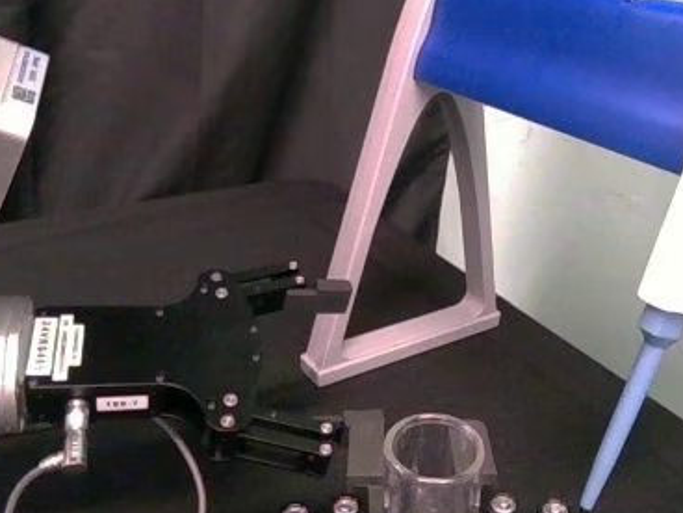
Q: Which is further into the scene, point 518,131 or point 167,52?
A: Point 518,131.
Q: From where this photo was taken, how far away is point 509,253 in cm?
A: Depth: 104.4 centimeters.
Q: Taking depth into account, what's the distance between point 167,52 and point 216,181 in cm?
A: 14.8 centimeters
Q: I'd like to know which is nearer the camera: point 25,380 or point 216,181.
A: Point 25,380, it seems.
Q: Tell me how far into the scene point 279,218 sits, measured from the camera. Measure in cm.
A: I'd say 74.2 centimeters.
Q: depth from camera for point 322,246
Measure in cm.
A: Roughly 69.7 centimeters.
